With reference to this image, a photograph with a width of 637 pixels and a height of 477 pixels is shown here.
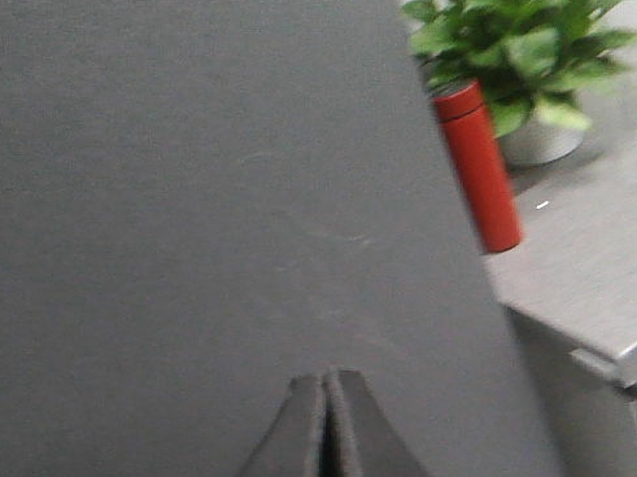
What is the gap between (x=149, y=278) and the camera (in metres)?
0.346

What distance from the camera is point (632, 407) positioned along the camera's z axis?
588 millimetres

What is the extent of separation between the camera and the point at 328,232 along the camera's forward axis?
16.12 inches

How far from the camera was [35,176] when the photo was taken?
1.004ft

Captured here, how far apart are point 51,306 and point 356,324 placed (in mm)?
198

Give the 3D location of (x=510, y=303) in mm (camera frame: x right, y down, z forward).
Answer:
(208, 71, 686)

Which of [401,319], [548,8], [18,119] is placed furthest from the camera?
[548,8]

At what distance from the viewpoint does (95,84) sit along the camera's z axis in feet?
1.037

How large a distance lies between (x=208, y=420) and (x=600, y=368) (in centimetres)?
37.8

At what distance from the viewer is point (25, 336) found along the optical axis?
315mm

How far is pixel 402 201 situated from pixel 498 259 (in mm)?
368

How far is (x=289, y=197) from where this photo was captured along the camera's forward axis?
0.390 metres

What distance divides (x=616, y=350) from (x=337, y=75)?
37.3 centimetres

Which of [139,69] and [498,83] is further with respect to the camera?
[498,83]

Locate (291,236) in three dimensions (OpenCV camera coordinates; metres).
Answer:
(-0.017, -0.001, 0.394)

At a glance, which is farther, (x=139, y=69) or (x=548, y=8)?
(x=548, y=8)

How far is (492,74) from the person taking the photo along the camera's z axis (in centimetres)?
83.1

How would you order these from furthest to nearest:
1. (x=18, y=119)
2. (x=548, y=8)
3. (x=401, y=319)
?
(x=548, y=8), (x=401, y=319), (x=18, y=119)

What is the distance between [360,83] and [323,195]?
0.075 metres

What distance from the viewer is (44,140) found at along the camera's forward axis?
30.6 centimetres

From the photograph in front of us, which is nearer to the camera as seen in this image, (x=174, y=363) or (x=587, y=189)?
(x=174, y=363)

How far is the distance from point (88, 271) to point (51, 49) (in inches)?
4.27

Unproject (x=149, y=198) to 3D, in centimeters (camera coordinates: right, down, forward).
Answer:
(-9.0, -2.1, 33.9)
